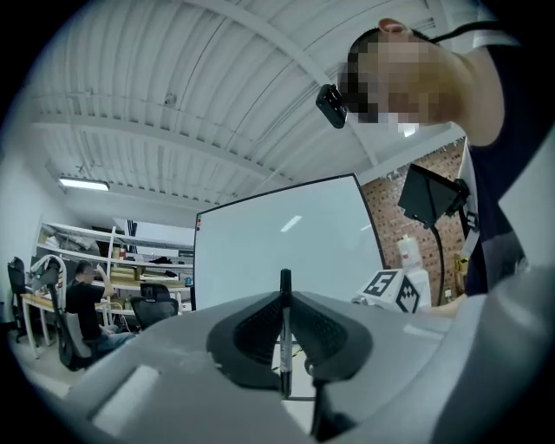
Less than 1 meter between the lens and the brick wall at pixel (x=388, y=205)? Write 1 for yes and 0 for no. 0
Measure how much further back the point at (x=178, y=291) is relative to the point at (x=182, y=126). 0.57 meters
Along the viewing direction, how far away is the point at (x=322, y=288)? 0.60 meters
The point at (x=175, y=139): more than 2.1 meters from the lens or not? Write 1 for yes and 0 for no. 0
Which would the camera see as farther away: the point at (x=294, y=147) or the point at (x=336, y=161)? The point at (x=336, y=161)
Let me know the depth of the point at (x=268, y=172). 2.13 meters
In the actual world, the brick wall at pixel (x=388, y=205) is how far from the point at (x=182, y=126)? 3.23 meters
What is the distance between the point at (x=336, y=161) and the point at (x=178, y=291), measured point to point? 3.53 meters
